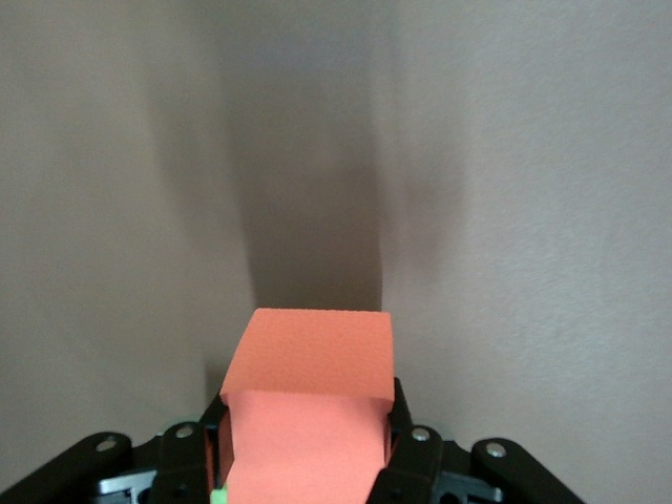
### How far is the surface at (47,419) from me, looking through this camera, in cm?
29.5 cm

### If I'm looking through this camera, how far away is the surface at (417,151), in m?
0.176 m

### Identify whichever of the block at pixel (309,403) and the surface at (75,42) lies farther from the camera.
the surface at (75,42)

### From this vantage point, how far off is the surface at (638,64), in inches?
5.8 in

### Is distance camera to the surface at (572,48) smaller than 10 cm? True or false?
false

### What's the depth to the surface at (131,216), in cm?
22.4 cm

